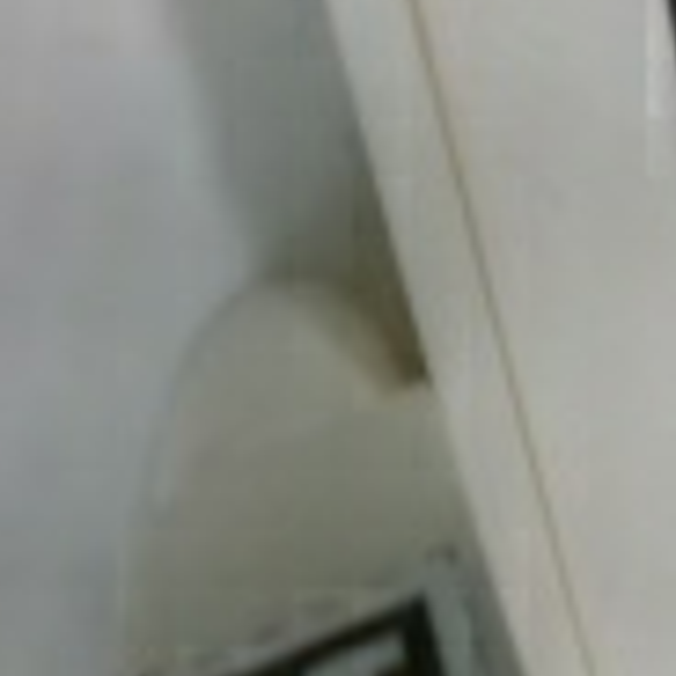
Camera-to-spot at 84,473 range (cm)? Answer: 13.7 cm
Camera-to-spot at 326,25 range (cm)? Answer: 13.1 cm
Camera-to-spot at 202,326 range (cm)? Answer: 13.6 cm
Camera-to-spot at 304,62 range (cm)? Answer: 13.1 cm
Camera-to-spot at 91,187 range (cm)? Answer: 13.1 cm
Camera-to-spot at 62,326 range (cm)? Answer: 13.3 cm
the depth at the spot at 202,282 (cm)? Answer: 13.5 cm
